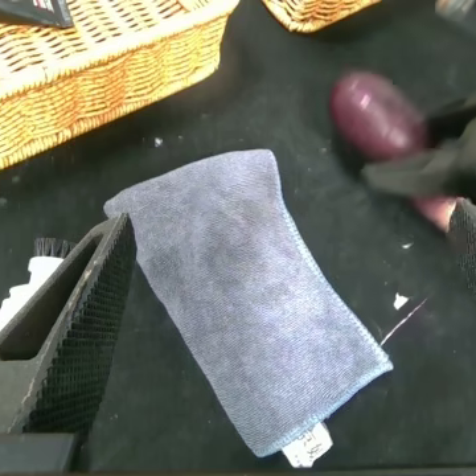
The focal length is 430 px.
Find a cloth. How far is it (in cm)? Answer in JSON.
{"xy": [287, 355], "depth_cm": 24.3}
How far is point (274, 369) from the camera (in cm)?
23.7
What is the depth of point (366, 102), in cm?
27.0
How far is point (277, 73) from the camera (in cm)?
34.6
